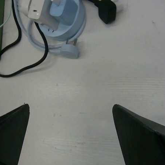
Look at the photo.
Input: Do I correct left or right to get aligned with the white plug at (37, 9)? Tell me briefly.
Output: My answer: left.
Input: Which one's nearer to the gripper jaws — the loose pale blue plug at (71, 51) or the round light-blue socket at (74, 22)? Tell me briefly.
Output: That would be the loose pale blue plug.
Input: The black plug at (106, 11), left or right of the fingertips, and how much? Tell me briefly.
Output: About 2.4 in right.
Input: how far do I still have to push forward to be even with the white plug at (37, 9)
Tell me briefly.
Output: Still 7.1 in.
